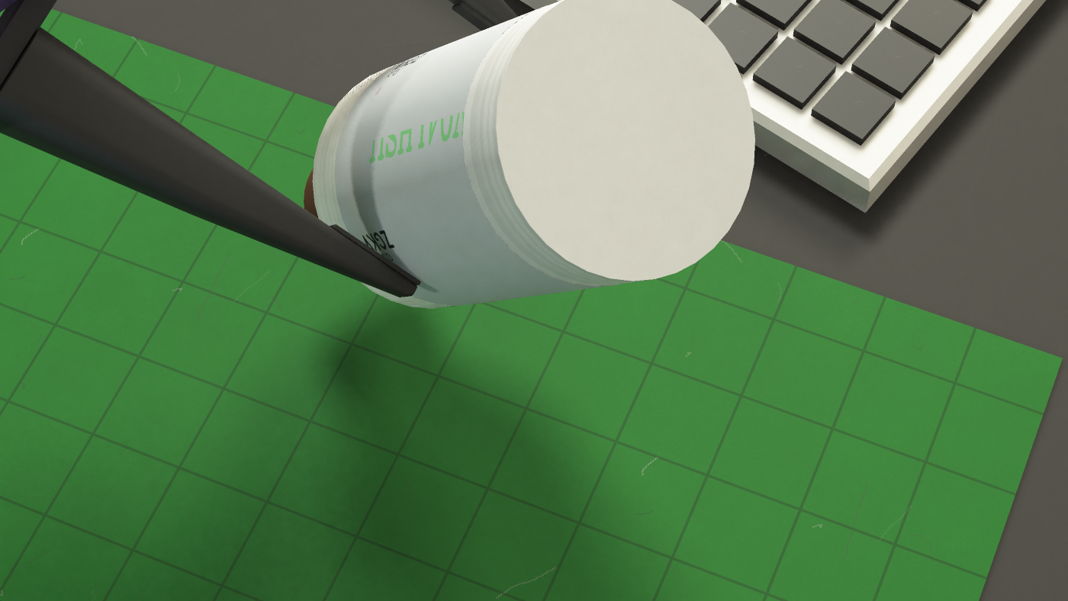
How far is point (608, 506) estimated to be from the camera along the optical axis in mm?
553

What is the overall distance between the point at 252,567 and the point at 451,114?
15.1 cm

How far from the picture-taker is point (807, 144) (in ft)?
1.949

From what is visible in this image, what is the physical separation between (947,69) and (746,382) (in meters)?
0.107

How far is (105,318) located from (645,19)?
201mm

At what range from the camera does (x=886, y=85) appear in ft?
1.970

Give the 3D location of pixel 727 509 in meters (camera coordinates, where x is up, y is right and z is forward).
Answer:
(-0.052, 0.048, 0.553)

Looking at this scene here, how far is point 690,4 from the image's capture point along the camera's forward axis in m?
0.614

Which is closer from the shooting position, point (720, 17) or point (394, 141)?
point (394, 141)

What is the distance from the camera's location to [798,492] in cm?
55.5

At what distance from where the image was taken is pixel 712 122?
45.0 cm

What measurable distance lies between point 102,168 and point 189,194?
0.73 inches

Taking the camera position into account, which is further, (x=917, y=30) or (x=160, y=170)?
(x=917, y=30)

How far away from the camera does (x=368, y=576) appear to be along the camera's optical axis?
0.544 meters

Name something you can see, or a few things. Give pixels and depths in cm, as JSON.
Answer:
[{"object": "bottle", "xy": [543, 154], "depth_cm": 43.2}]

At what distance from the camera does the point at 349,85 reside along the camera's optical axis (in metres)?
0.622

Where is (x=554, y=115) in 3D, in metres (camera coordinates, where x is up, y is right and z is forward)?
(0.036, 0.004, 0.434)
